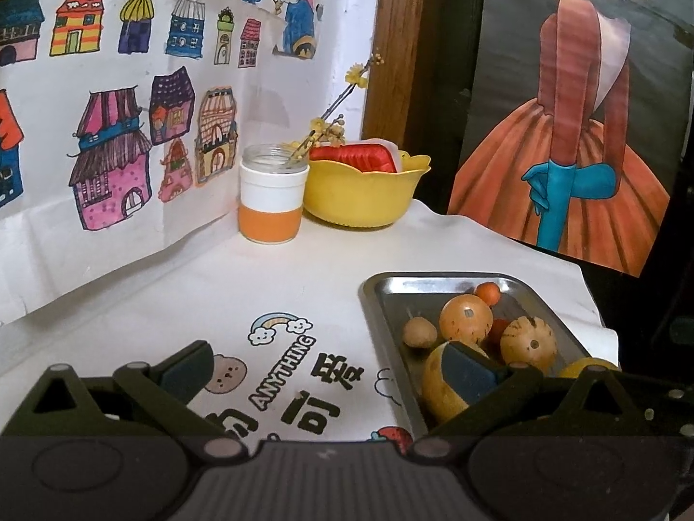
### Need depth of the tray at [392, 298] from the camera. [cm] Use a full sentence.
From where the picture was taken, the tray at [392, 298] is about 36.5 centimeters away.

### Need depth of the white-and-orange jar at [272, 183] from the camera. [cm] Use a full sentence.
From where the picture was taken, the white-and-orange jar at [272, 183] is about 39.5 centimeters away.

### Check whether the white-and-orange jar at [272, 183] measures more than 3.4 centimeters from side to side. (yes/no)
Yes

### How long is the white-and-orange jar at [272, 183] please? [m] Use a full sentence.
Tip to tip, the white-and-orange jar at [272, 183] measures about 0.123 meters.

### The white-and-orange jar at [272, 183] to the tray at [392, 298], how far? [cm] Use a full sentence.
The vector from the white-and-orange jar at [272, 183] to the tray at [392, 298] has a length of 18.4 centimeters.

